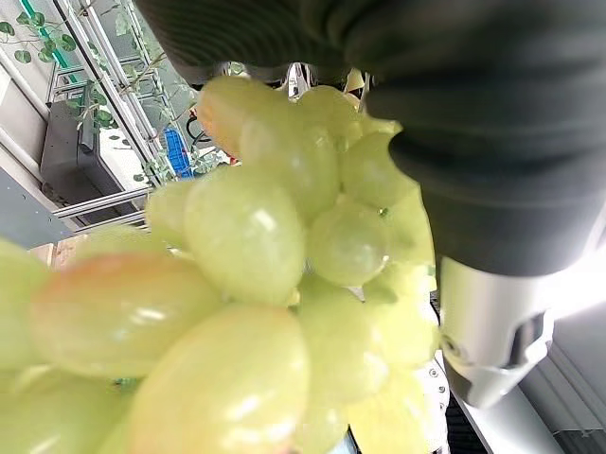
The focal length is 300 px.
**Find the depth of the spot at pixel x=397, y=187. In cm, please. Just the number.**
8.1

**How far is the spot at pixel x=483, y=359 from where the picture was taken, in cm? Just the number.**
7.4

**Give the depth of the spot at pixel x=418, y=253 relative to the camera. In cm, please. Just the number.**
8.4

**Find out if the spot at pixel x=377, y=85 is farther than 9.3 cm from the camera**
nope

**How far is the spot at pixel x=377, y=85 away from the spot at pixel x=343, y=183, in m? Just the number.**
0.029

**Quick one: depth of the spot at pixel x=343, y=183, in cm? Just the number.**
8.3

